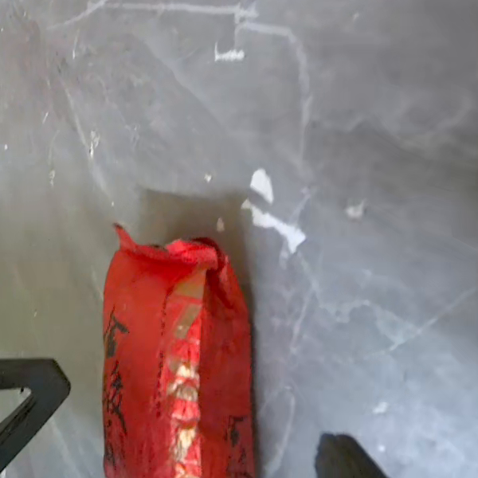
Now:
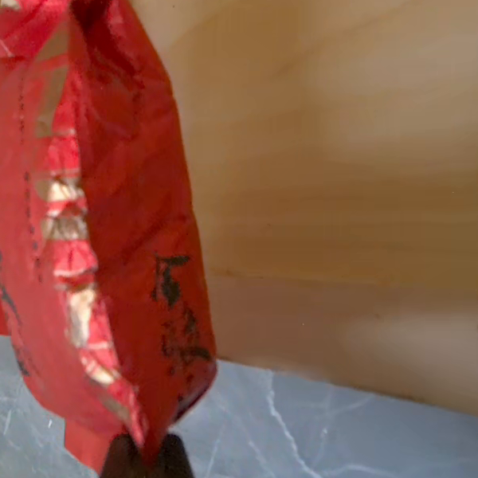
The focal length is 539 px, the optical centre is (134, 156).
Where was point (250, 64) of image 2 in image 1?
out of view
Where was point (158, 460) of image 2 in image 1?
on the gripper
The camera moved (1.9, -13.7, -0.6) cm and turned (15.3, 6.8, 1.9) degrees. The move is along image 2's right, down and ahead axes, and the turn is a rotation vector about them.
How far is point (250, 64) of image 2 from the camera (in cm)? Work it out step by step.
Match in image 1: out of view, so can't triangulate
Depth ~ 13.8 cm
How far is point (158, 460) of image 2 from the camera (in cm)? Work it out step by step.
Match in image 1: it moves with the camera, so can't triangulate
Depth ~ 8.5 cm
